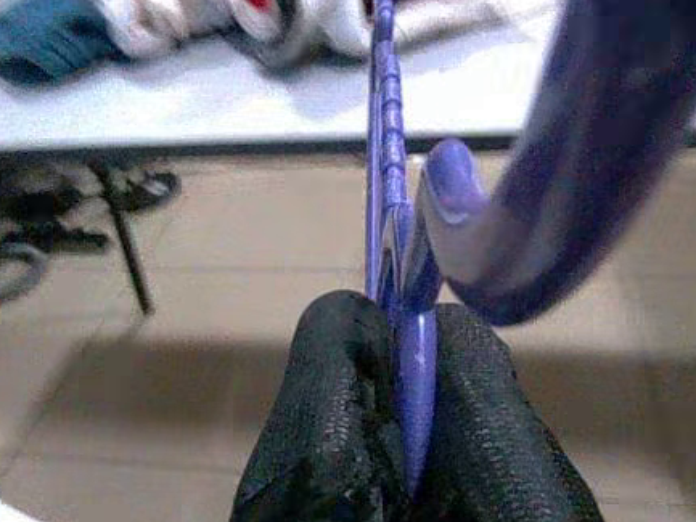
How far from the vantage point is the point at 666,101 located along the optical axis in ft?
0.138

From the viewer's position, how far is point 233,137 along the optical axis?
41.3cm

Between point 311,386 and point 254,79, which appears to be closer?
point 311,386

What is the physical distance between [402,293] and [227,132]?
1.199 feet

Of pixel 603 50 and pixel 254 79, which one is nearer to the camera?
pixel 603 50

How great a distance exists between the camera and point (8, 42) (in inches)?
22.34

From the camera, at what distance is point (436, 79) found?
0.459 meters

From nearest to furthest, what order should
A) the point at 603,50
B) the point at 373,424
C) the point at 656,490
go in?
the point at 603,50 → the point at 373,424 → the point at 656,490

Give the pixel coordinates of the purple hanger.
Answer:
[388, 193]

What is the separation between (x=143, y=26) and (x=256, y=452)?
0.533m

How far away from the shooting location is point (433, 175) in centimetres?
6.2

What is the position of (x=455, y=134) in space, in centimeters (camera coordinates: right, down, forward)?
(6.4, -7.5, 38.8)

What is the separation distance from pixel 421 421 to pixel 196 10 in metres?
0.549

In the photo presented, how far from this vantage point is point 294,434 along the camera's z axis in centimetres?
6.3

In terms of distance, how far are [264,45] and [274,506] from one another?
502 mm

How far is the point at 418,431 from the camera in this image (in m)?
0.066

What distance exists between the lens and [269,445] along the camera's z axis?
0.212 ft

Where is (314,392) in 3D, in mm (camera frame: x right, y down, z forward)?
(-4, 14, 67)
